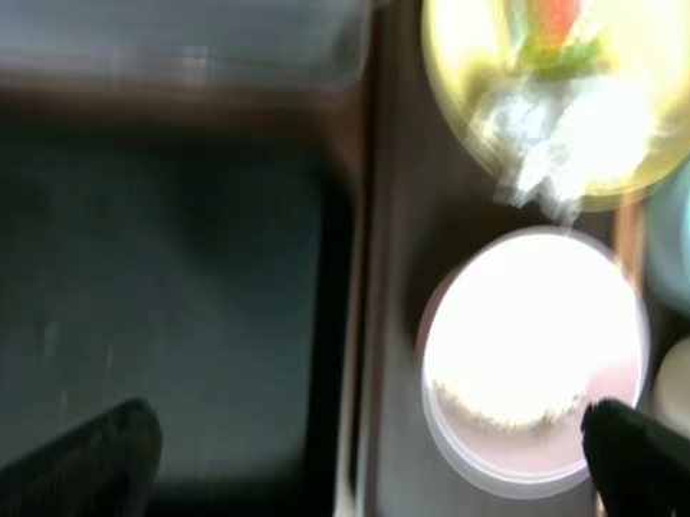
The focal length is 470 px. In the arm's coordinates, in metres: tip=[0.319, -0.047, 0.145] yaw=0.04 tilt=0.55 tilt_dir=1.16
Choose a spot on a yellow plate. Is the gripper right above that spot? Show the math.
Yellow plate: pixel (672, 36)
Where the gripper would land: (292, 333)
Gap right in the picture ~ 0.223 m
Gap up in the picture ~ 0.178 m
Picture right, in the arm's axes = (cos(yaw), sin(yaw)) = (cos(0.04), sin(0.04)) = (0.999, 0.040)
Picture up, in the arm's axes = (-sin(yaw), cos(yaw)) = (-0.040, 0.999)
Move = gap right * picture right + gap up * picture up = 0.223 * (0.999, 0.040) + 0.178 * (-0.040, 0.999) = (0.216, 0.187) m
Goal = tip + move = (0.319, -0.047) + (0.216, 0.187) = (0.535, 0.140) m
Length of the move = sqrt(0.216**2 + 0.187**2) = 0.286 m
Lined up (within 0.02 m)? 0.286 >= 0.02, so no
